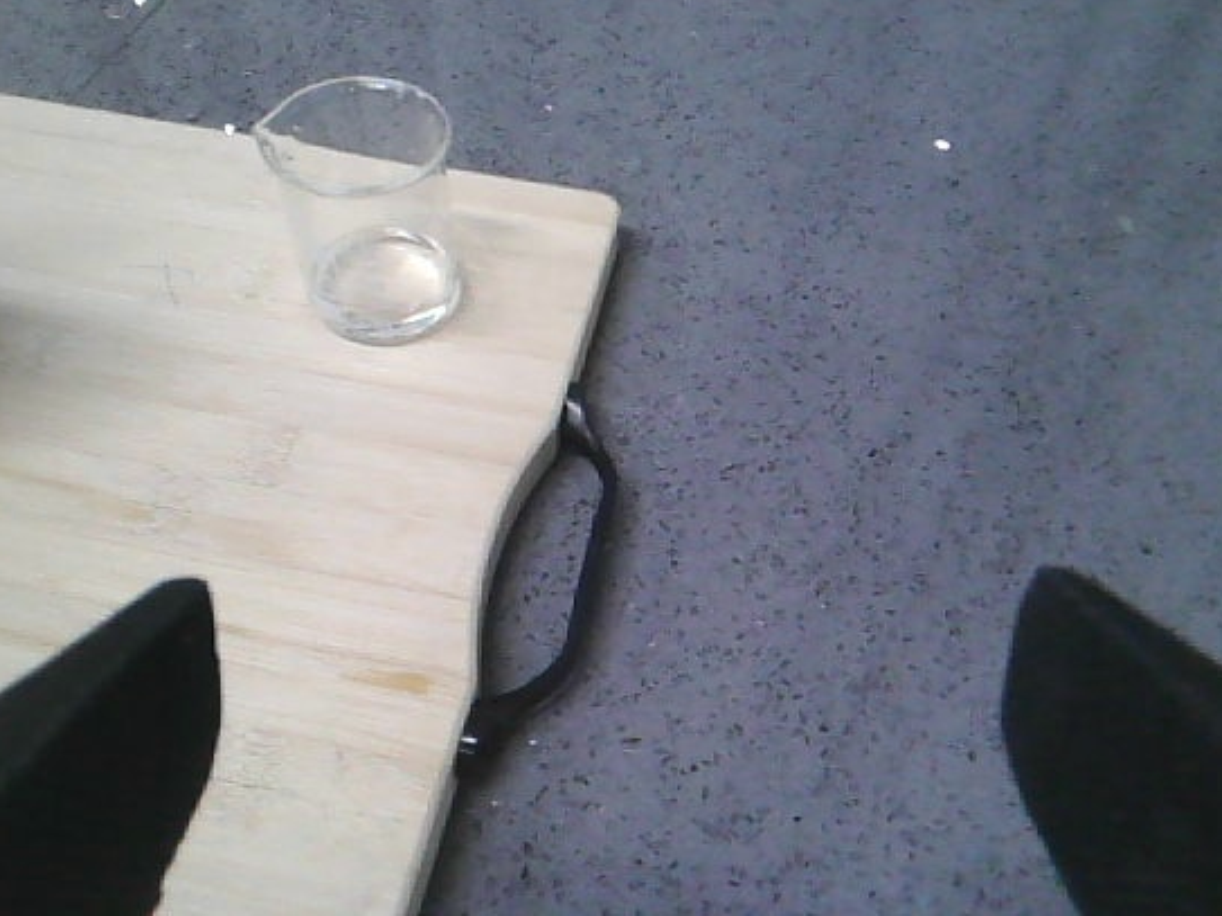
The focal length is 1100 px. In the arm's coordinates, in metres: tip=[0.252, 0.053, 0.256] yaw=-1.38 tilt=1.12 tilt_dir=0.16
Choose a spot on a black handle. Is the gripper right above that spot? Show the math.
Black handle: pixel (496, 714)
Going straight down, the gripper lands: below the picture
Error right in the picture ~ -0.023 m
Error up in the picture ~ 0.055 m
Picture right, in the arm's axes = (cos(yaw), sin(yaw)) = (cos(-1.38), sin(-1.38)) = (0.190, -0.982)
Picture up, in the arm's axes = (-sin(yaw), cos(yaw)) = (0.982, 0.190)
Move = error right * picture right + error up * picture up = -0.023 * (0.190, -0.982) + 0.055 * (0.982, 0.190) = (0.050, 0.033) m
Target = tip + move = (0.252, 0.053) + (0.050, 0.033) = (0.302, 0.086) m
Distance to move = sqrt(0.050**2 + 0.033**2) = 0.060 m
Lined up (within 0.02 m)? 0.060 >= 0.02, so no
